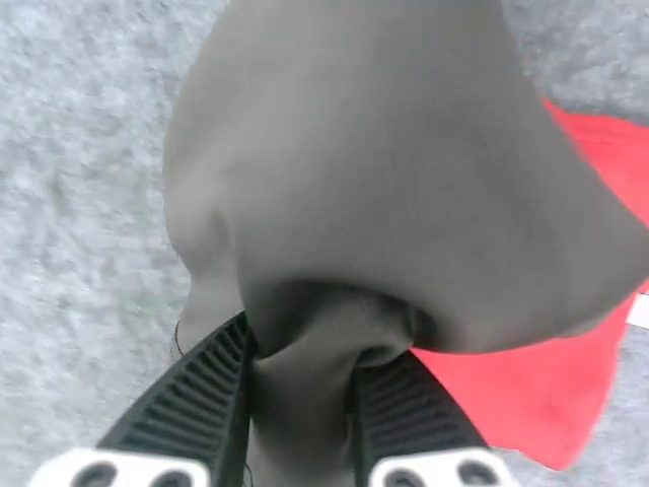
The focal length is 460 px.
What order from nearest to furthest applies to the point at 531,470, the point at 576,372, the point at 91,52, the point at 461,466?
the point at 461,466, the point at 91,52, the point at 576,372, the point at 531,470

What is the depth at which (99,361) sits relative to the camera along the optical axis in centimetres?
22.5

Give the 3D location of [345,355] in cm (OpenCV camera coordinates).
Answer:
(0.2, 2.5, 10.2)

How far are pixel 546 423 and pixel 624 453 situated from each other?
0.083 meters

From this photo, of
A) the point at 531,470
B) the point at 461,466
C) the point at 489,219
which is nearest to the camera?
the point at 461,466

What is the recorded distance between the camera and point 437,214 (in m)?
0.096

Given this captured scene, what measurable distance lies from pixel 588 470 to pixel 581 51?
22.8 cm

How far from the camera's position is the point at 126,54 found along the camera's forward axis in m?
0.196

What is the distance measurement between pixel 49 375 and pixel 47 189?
92 millimetres

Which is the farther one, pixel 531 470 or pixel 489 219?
pixel 531 470

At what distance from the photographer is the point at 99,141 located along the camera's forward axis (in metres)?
0.203

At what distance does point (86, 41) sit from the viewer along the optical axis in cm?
19.3

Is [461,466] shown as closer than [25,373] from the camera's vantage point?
Yes

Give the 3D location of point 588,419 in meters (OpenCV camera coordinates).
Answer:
(0.125, 0.086, 0.225)

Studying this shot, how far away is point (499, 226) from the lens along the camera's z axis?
99 mm

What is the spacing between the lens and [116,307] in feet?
0.721

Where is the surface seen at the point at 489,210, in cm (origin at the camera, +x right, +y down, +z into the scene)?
(3.3, -0.7, 9.8)

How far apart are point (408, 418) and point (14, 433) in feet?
0.770

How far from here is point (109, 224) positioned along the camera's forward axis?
0.211 meters

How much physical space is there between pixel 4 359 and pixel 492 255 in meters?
0.236

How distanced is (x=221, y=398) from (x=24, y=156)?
0.173 meters

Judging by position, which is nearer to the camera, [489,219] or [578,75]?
[489,219]

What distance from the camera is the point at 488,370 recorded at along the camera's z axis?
0.217 metres
